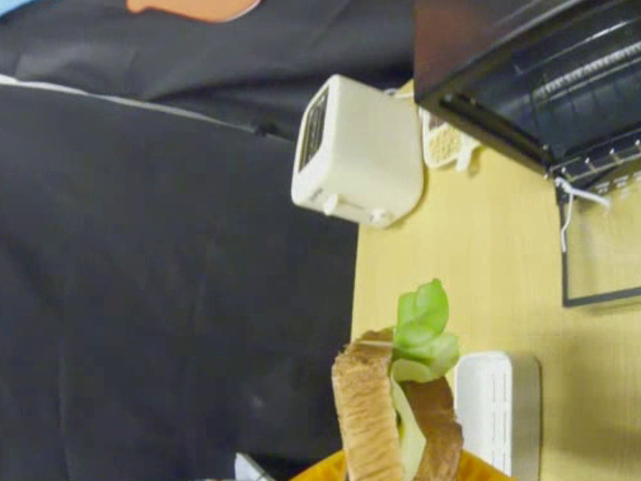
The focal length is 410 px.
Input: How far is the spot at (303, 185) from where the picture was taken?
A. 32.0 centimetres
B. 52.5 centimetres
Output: B
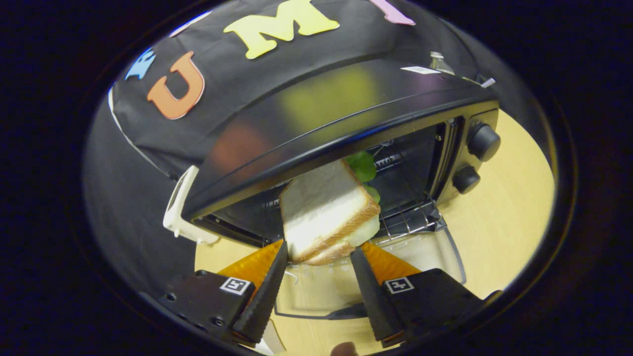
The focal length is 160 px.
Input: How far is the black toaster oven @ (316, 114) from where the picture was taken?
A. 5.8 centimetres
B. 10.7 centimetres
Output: B
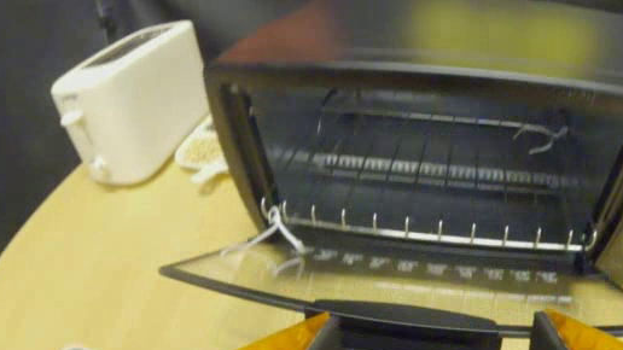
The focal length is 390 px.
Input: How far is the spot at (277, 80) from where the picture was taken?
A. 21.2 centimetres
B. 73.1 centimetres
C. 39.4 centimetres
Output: A
